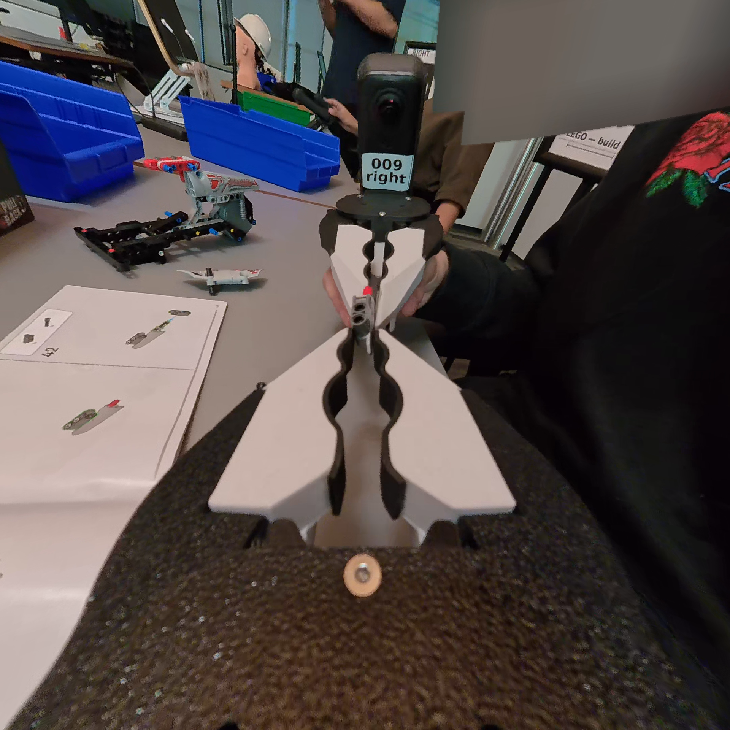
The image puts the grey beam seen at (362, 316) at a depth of 15cm.
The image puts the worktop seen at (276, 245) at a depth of 43cm.
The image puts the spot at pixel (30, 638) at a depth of 10cm.
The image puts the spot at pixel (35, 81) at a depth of 44cm.
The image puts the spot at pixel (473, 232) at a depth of 385cm.
